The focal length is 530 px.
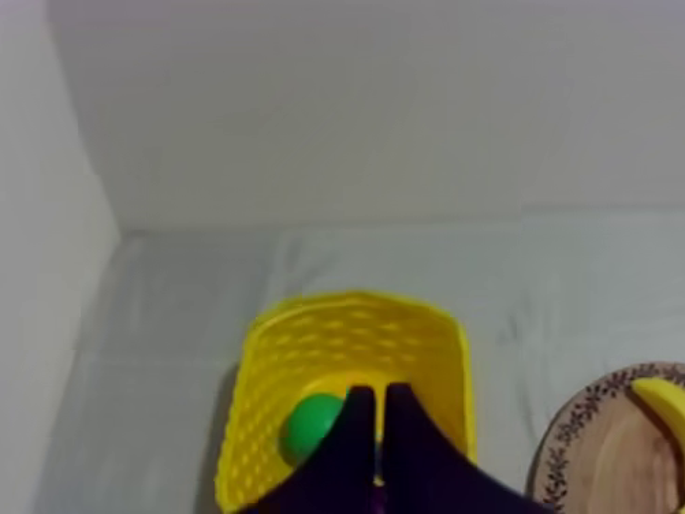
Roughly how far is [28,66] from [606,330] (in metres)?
0.72

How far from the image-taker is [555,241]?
64.1 cm

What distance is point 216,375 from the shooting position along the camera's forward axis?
1.811 ft

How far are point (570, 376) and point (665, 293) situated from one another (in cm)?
18.3

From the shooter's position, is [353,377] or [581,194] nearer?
[353,377]

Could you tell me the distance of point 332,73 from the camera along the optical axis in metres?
0.57

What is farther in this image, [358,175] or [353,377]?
[358,175]

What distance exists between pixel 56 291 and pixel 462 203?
1.682ft

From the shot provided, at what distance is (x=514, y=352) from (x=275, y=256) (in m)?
0.32

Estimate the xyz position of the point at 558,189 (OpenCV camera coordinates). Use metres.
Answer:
(0.282, -0.090, 0.650)

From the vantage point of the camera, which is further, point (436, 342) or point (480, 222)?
point (480, 222)

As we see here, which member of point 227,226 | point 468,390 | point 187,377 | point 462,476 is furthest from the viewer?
point 227,226

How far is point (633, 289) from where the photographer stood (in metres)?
0.57

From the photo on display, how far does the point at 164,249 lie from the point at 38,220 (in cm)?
21.2

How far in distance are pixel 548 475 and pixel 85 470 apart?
1.516 ft

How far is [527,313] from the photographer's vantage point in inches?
22.35

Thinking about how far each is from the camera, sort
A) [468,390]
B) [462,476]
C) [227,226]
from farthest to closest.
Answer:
1. [227,226]
2. [468,390]
3. [462,476]

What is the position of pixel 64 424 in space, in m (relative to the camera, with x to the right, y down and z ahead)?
(-0.315, 0.187, 0.516)

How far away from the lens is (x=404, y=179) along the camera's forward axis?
2.142 ft

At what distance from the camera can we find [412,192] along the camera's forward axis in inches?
26.19

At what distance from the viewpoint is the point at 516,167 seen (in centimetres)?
63.2

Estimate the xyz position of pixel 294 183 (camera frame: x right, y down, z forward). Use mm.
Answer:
(-61, -92, 665)

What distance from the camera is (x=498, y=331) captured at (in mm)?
558
